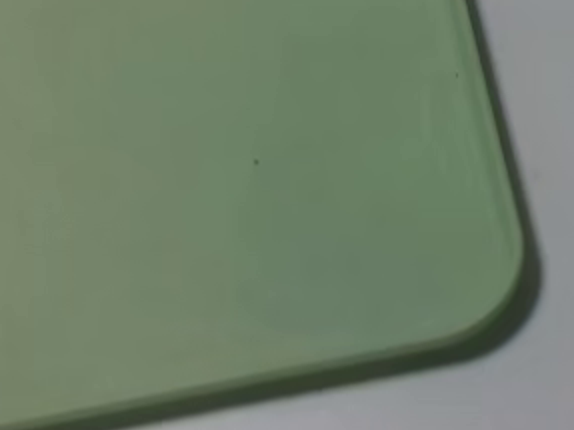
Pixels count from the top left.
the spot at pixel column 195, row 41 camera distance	0.461 m
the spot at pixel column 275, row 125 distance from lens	0.435 m
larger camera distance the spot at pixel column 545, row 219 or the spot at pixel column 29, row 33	The spot at pixel column 29, row 33
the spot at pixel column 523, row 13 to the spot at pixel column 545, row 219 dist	0.089 m
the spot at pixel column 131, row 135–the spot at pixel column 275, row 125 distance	0.052 m
